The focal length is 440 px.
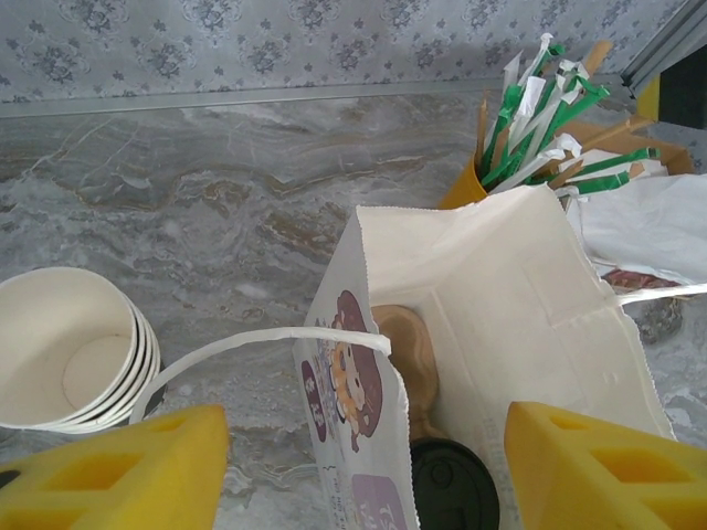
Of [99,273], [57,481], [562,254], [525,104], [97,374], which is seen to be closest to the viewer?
[57,481]

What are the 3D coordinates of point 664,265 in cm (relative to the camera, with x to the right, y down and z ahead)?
(37.9, 0.0, 53.2)

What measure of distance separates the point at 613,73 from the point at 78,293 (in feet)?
2.901

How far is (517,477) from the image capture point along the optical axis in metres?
0.088

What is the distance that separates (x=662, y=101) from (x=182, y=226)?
0.453 meters

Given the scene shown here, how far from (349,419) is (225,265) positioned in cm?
27.1

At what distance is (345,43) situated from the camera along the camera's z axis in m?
0.559

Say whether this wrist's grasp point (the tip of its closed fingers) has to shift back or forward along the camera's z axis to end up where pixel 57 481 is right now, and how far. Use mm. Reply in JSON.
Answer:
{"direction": "back", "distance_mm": 29}

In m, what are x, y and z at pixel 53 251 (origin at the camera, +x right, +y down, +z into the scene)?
(-0.304, -0.014, 0.426)

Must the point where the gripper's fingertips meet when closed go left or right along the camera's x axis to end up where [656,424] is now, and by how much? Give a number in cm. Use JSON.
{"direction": "right", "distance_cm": 13.1}

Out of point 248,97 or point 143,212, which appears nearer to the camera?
point 143,212

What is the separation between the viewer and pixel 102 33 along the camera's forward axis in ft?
1.507

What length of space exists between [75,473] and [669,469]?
93 mm

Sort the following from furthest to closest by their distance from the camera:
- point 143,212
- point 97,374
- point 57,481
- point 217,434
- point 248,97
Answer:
point 248,97 > point 143,212 > point 97,374 > point 217,434 > point 57,481

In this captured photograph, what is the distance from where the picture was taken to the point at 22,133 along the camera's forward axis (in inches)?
18.60

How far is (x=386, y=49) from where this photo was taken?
1.921 feet

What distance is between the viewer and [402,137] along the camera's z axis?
0.582 m

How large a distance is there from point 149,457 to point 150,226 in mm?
438

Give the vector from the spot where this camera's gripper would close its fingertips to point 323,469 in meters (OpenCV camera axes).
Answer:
(-0.033, 0.145, 0.288)

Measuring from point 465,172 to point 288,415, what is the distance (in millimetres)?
301

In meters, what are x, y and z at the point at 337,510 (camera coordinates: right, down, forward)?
(-0.017, 0.199, 0.349)

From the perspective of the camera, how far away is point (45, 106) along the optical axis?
1.624 feet

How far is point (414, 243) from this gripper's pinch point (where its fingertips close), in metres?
0.156

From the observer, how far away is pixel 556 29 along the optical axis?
2.096 ft

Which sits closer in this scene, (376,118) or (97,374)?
(97,374)

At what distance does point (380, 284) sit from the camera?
31.4 centimetres

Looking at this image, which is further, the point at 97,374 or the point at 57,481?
the point at 97,374
